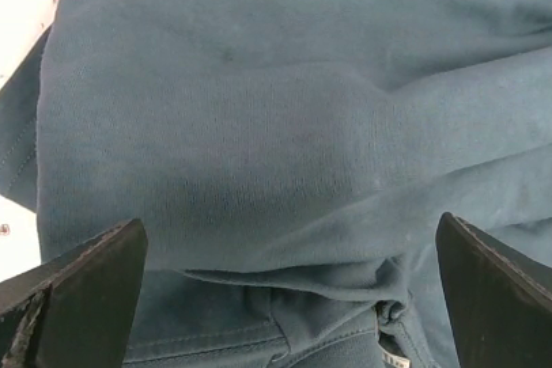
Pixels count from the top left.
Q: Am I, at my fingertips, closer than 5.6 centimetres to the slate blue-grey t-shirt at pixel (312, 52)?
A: No.
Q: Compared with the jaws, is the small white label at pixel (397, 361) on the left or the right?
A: Hmm, right.
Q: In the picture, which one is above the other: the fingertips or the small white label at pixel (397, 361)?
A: In the picture, the fingertips are above the small white label at pixel (397, 361).
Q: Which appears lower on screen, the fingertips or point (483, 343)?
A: In the frame, point (483, 343) appears lower than the fingertips.
